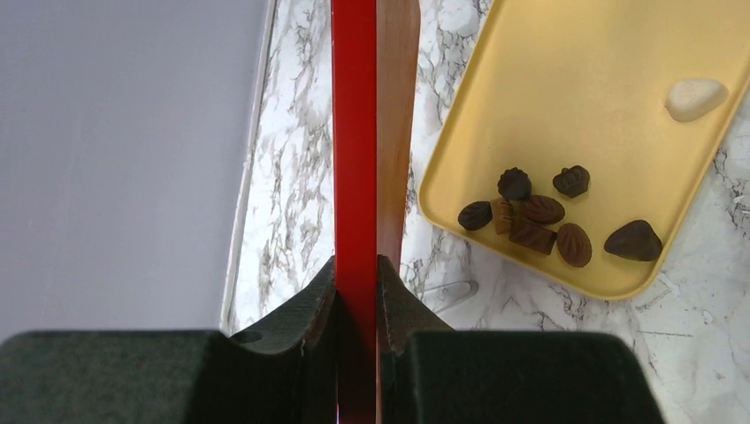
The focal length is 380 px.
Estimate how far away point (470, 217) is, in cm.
36.1
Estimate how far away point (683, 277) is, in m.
0.27
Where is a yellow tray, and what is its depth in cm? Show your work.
Location: (579, 62)
Endpoints: (472, 58), (708, 165)
Apparent span = sqrt((708 - 472)^2 + (165 - 58)^2) = 259 px
Physical span ≈ 22.5 cm
Distance from the camera = focal length * physical span / apparent span = 380 * 22.5 / 259 = 33.0 cm
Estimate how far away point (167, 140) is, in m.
0.59
